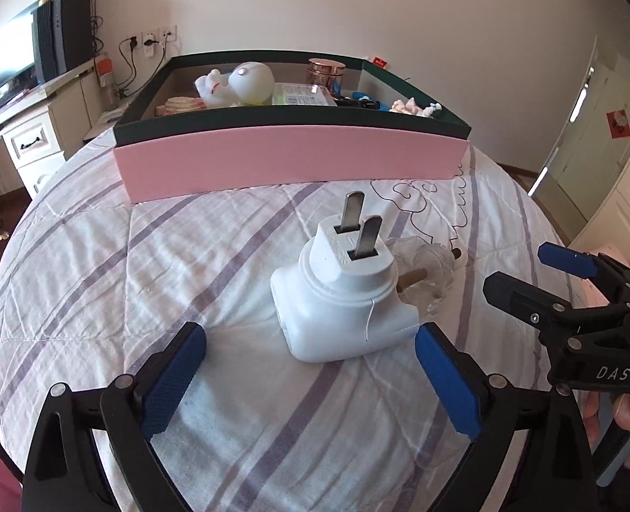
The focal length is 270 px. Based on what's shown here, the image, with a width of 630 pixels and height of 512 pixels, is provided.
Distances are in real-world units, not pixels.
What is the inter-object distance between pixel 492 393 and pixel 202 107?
0.917 ft

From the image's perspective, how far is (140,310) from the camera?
0.11 metres

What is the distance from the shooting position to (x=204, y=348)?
0.10 meters

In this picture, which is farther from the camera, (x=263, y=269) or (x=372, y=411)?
(x=263, y=269)

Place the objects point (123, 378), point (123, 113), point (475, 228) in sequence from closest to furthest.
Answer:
point (123, 378), point (123, 113), point (475, 228)

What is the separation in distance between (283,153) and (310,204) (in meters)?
0.04

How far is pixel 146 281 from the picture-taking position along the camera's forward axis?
4.70 inches

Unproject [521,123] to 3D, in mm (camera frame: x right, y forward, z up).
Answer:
(1847, 1635, 1155)

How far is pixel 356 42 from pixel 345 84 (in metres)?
1.09

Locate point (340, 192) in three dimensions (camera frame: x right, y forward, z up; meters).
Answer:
(0.019, 0.190, 0.045)

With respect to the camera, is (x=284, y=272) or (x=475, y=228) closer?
(x=284, y=272)

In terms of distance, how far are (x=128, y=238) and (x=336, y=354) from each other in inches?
5.28

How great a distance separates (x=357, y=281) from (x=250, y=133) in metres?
0.12

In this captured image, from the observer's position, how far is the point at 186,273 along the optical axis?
0.418 feet

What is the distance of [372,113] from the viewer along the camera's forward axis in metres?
0.16

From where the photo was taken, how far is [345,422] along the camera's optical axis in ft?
0.31

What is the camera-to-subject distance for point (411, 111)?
0.728 ft

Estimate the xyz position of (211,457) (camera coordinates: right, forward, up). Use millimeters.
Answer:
(-40, 77, -79)

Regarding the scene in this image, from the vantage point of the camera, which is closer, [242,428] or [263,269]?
[242,428]

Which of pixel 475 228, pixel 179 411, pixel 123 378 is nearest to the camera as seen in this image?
pixel 123 378

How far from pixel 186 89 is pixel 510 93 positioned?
2292mm

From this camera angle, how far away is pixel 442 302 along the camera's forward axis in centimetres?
14.2

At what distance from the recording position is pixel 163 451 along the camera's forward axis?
0.239ft
